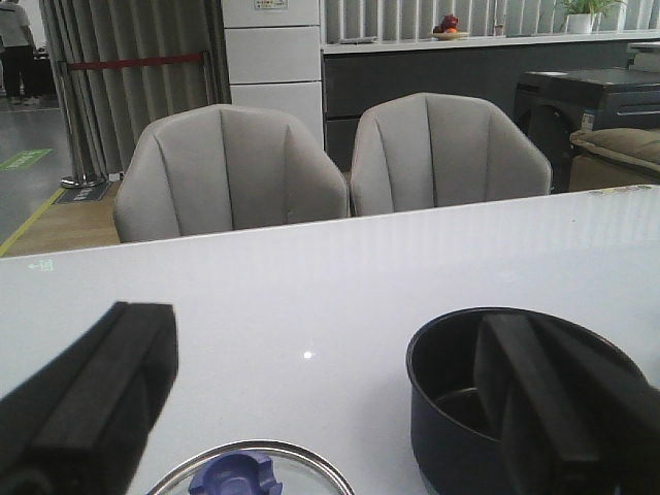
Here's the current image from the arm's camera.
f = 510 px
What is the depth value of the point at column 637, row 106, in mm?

1974

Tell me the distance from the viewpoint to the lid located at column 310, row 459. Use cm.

41.4

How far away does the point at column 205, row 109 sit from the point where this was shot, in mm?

1167

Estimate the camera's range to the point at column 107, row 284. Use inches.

28.6

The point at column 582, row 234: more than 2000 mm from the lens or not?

No.

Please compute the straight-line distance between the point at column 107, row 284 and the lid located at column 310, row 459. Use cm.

44.5

